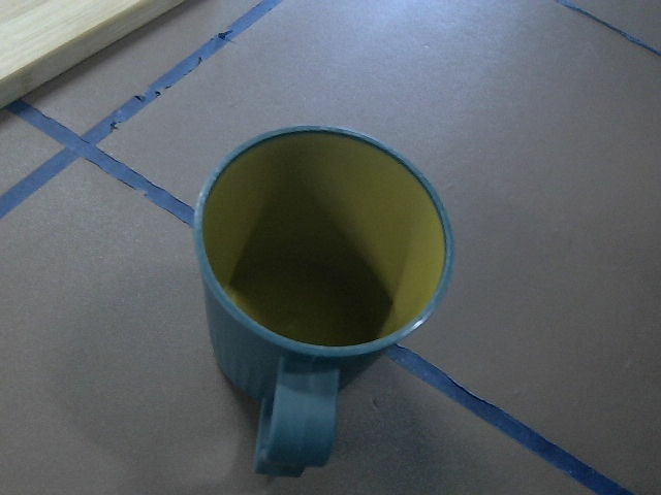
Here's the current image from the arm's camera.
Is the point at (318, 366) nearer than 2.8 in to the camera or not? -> no
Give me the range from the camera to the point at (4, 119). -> about 10.1 in
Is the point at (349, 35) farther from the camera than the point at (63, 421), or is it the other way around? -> the point at (349, 35)
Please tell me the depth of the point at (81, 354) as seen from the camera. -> about 8.2 in
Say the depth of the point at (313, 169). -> about 7.3 in
